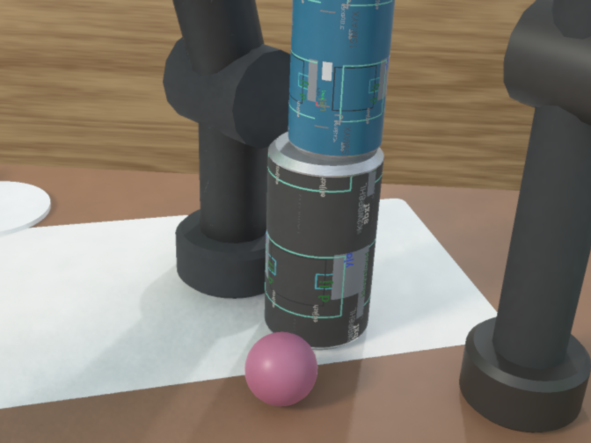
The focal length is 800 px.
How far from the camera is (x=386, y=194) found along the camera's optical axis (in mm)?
683

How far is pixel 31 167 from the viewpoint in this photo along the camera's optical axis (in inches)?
27.71

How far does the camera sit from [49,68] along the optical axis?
35.58 inches

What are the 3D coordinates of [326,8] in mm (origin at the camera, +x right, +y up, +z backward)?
(15, 105, -393)

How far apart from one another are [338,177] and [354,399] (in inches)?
4.91

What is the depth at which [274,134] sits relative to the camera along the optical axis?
1.621 ft

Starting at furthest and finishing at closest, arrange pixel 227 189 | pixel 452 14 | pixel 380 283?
pixel 452 14, pixel 380 283, pixel 227 189

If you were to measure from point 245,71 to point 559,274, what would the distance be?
206 mm

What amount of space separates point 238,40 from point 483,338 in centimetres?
21.8

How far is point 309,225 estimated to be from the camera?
1.449ft

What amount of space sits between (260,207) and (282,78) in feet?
0.294

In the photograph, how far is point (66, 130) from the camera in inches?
36.91

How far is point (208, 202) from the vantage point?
1.703ft

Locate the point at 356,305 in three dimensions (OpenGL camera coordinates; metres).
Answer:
(0.036, -0.050, -0.475)

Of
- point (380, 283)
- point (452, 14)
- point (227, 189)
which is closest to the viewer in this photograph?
point (227, 189)

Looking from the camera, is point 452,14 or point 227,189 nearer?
point 227,189

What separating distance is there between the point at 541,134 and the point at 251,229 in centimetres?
21.7

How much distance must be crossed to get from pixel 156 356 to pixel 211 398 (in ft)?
0.167

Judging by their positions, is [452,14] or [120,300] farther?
[452,14]

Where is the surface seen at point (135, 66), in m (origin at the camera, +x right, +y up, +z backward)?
(-0.178, 0.173, -0.898)

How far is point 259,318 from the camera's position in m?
0.512

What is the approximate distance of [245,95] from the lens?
0.464 metres
